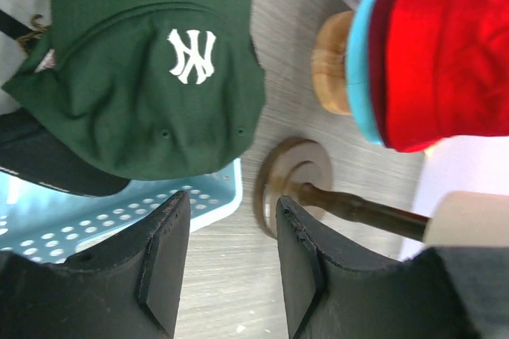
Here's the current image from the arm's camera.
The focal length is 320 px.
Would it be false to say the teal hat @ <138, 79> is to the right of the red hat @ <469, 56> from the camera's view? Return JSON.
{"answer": "yes"}
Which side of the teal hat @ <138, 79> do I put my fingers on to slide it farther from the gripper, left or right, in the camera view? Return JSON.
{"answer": "right"}
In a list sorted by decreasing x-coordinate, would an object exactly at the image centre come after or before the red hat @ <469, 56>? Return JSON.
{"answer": "after"}
